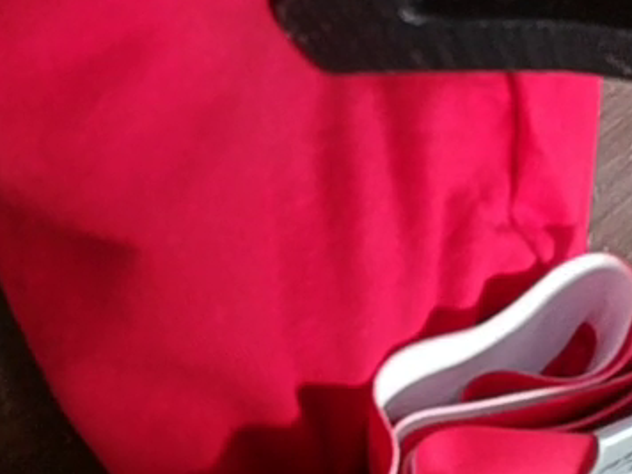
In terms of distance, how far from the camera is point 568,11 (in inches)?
2.49

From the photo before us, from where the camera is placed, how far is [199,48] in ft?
0.21

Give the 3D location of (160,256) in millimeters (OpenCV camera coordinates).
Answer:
(-18, 2, 68)

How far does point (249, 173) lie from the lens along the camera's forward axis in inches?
2.87

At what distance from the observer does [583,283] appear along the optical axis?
106mm

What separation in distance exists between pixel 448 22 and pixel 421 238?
0.118ft

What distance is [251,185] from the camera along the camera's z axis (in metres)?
0.07

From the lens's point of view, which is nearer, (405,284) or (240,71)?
(240,71)

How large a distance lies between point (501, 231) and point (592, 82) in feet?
0.13

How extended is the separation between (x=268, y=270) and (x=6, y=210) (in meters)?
0.03

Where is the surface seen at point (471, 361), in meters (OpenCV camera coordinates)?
(0.026, 0.022, 0.099)

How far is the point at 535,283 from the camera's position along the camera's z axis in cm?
10.8

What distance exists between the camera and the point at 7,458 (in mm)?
71

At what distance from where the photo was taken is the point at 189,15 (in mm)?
62

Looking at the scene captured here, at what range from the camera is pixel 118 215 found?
0.07 meters

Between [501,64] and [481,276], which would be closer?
[501,64]

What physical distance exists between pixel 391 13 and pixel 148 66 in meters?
0.03

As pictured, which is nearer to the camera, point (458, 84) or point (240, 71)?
point (240, 71)

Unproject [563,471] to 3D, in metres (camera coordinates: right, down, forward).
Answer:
(0.043, 0.043, 0.095)
